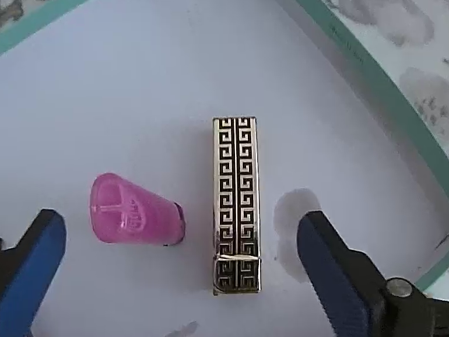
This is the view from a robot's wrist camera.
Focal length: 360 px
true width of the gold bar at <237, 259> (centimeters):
1.9
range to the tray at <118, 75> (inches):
7.9
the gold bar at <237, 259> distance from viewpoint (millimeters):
140
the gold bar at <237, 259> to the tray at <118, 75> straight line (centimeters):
11.9
